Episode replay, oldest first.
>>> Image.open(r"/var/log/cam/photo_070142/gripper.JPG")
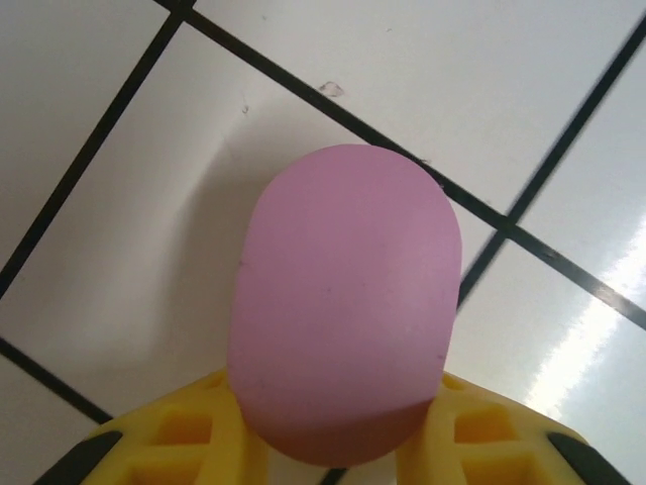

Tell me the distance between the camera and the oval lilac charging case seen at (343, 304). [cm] 6.8 cm
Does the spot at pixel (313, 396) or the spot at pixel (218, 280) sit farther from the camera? The spot at pixel (218, 280)
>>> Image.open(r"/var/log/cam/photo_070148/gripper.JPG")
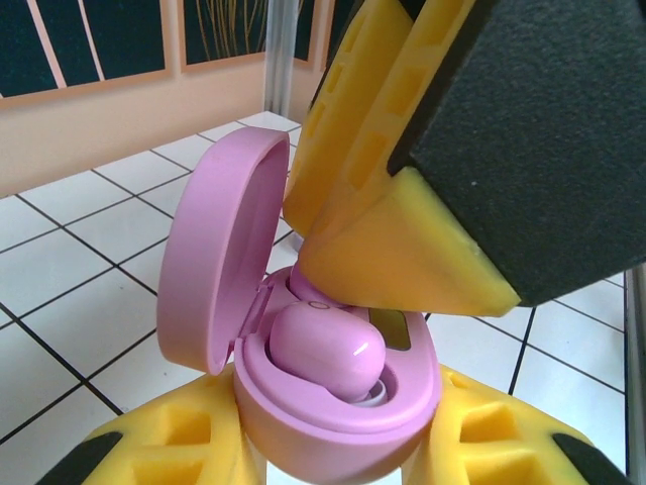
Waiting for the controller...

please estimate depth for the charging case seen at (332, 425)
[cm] 6.0 cm
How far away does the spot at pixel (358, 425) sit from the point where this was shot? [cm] 6.0 cm
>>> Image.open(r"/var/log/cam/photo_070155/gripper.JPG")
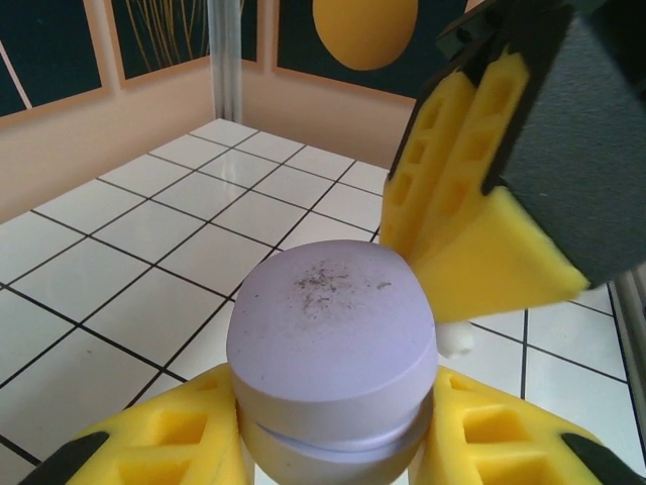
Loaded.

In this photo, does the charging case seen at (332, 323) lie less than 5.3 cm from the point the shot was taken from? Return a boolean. False
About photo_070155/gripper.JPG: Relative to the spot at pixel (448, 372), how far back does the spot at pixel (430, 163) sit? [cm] 3.1 cm
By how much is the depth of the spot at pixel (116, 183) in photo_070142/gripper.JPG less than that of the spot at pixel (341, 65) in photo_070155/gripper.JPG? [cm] 59.8 cm
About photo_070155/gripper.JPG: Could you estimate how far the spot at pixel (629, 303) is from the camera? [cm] 48.8 cm
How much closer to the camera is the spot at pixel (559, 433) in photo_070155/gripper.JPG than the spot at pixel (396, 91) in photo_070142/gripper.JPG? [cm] 3.9 cm
